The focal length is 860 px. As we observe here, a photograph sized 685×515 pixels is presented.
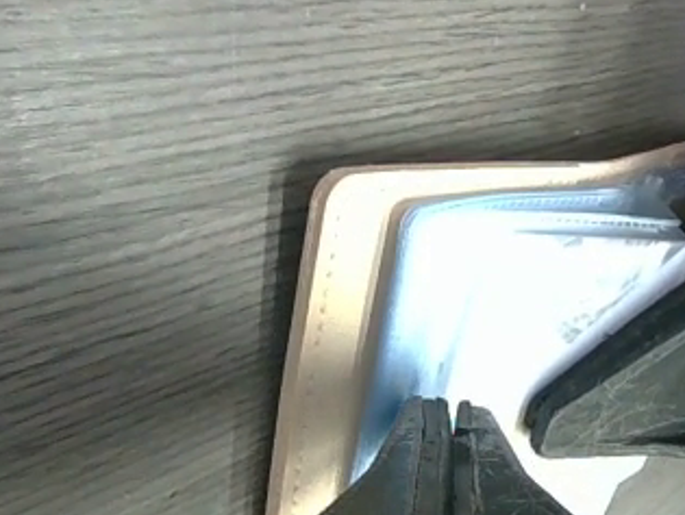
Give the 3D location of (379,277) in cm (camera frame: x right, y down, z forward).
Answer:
(0.6, 0.3, 13.9)

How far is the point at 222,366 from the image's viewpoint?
0.128 m

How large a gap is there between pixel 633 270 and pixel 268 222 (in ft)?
0.241

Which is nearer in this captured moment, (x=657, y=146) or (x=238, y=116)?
(x=238, y=116)

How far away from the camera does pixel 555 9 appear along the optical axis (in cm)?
15.5

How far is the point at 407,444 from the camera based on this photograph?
0.375 feet

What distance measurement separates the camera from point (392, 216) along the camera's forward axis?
136 mm

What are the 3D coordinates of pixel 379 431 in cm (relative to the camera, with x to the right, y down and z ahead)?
(0.7, 3.1, 15.0)

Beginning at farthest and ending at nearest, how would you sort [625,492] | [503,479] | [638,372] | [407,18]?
[625,492], [638,372], [407,18], [503,479]

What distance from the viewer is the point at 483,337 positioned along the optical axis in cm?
15.1

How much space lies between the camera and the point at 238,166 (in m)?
0.118

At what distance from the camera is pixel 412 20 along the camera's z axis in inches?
5.16

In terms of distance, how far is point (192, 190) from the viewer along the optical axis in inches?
4.49

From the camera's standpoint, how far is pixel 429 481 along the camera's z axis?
10.0cm

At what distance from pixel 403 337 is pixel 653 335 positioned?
0.051 meters

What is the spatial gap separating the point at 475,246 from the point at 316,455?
1.76 inches

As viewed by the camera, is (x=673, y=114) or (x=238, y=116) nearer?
(x=238, y=116)

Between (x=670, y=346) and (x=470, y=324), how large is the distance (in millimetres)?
41

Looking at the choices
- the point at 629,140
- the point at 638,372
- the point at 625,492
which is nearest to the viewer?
the point at 638,372

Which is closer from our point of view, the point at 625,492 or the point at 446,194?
the point at 446,194

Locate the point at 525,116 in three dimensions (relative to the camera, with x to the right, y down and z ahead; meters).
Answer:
(0.034, -0.027, 0.159)

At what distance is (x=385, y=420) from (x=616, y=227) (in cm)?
5.6

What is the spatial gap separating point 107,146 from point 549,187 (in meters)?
0.083
